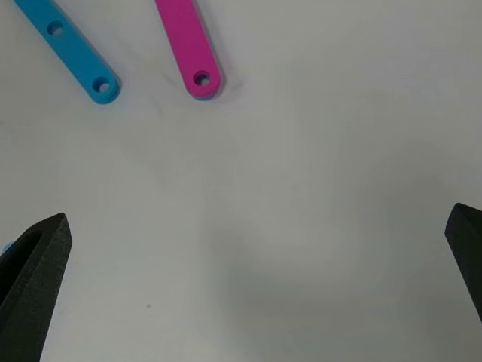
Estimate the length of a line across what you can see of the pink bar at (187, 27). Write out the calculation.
Physical size ≈ 2.0 cm
Endpoints: (168, 35), (201, 23)
Size in the image = √((201 - 168)² + (35 - 23)²) = 35 px
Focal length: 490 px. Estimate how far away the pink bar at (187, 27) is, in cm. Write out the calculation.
Depth = focal length × physical size / size in the image = 490 × 2.0 / 35 = 28.0 cm
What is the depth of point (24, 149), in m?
0.28
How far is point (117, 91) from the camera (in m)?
0.28
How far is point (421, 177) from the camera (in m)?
0.25
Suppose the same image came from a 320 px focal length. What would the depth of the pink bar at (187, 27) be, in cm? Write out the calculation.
Depth = focal length × physical size / size in the image = 320 × 2.0 / 35 = 18.3 cm
